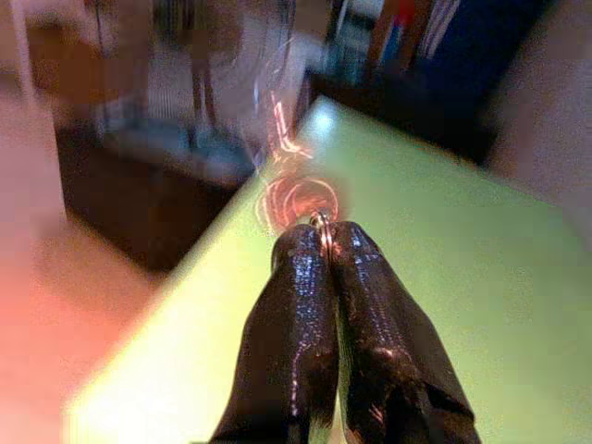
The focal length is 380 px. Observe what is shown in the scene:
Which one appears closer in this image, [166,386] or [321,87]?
[166,386]

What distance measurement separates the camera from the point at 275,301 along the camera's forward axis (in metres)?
0.067

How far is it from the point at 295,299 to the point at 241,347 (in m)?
0.012

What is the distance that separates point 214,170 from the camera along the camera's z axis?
2.845 ft

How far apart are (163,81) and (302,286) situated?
0.954 meters

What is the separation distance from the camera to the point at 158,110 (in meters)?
0.965

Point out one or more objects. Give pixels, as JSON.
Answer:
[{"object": "blurred metal key ring", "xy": [293, 197]}]

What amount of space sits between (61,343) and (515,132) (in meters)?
1.156

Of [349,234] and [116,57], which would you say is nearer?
[349,234]

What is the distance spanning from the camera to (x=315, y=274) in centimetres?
7.2

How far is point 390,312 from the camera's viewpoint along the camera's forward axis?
0.210ft

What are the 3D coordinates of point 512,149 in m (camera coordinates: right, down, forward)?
(0.522, -0.165, 0.875)

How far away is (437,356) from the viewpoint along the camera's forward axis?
61 millimetres

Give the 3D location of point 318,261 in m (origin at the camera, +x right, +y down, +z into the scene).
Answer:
(0.005, 0.009, 0.077)

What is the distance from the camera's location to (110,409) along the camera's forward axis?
0.202 metres

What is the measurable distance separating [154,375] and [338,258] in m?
0.190

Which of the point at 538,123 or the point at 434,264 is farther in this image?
the point at 538,123

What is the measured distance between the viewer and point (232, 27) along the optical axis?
2.613 feet
